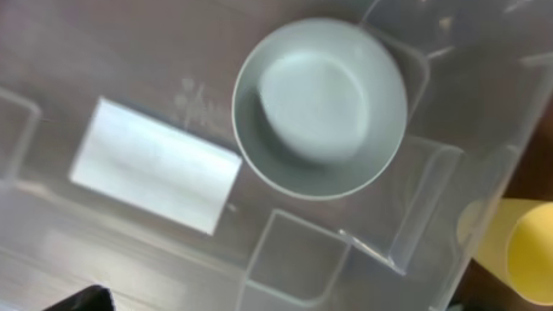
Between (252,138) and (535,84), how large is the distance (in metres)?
0.18

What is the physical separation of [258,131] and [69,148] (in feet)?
0.50

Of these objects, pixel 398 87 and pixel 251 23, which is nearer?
pixel 398 87

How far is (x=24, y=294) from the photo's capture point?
207mm

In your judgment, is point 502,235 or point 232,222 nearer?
point 502,235

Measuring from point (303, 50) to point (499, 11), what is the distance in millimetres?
137

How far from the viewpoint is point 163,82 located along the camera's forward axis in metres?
0.32

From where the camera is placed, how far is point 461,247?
21.9 centimetres

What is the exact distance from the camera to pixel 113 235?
0.33 meters

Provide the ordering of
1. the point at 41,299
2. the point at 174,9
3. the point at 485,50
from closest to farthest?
1. the point at 41,299
2. the point at 485,50
3. the point at 174,9

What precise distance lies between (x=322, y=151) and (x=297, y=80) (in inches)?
2.49

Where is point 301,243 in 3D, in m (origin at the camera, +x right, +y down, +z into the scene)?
(0.022, 0.078, 0.343)

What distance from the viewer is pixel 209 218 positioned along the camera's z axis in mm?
333

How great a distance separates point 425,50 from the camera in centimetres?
33.9

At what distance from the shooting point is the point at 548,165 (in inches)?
14.33

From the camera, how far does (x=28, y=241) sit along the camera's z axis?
32.1 centimetres

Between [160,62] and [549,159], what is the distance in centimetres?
36.2

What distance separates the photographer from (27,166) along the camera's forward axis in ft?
1.04

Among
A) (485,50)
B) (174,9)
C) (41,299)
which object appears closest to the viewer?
(41,299)

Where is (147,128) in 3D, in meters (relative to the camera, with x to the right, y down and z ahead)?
(-0.106, -0.021, 0.323)

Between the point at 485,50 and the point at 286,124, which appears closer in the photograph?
the point at 485,50

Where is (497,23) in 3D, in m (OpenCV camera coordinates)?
(0.138, -0.082, 0.247)

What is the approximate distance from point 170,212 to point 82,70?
13.2cm
